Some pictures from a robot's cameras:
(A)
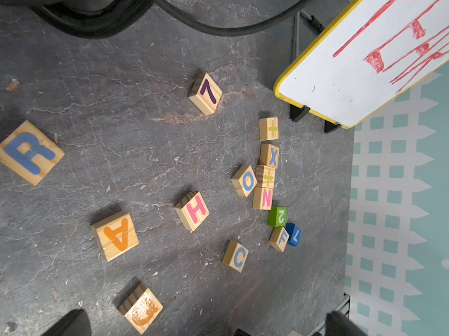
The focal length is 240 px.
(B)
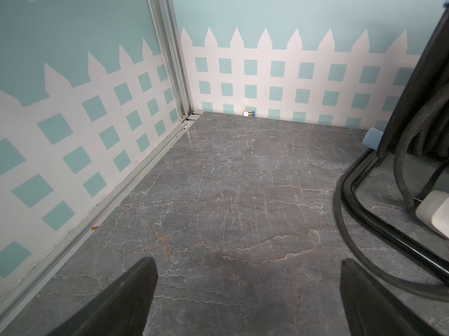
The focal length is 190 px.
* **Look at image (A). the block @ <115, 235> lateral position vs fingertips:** 7.4 centimetres left
